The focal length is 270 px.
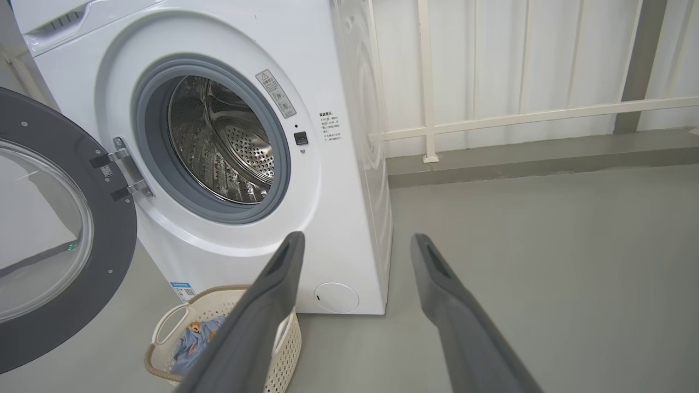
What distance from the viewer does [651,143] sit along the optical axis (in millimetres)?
1019

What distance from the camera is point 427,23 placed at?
1.029 m

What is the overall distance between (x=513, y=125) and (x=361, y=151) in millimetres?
1084

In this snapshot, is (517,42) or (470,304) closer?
(470,304)

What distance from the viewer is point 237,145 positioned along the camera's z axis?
83.2 centimetres

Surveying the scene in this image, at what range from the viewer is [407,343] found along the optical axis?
1.896 feet

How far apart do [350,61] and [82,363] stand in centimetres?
101.1

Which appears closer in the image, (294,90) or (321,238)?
(294,90)

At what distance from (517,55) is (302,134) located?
3.476 ft

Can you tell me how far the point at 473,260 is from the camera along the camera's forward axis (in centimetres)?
76.1

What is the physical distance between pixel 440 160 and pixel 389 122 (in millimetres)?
295

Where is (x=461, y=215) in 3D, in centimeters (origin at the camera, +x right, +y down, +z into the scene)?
(40.7, 8.1, 96.6)

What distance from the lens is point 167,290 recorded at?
896 mm

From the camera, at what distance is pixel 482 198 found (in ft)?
3.419

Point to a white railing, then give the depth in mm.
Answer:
(535,114), 1112 mm

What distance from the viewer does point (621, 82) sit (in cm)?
101.1

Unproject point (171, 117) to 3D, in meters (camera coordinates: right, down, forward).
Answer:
(-0.391, -0.169, 0.601)

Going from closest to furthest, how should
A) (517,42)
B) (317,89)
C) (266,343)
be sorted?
(266,343) < (317,89) < (517,42)
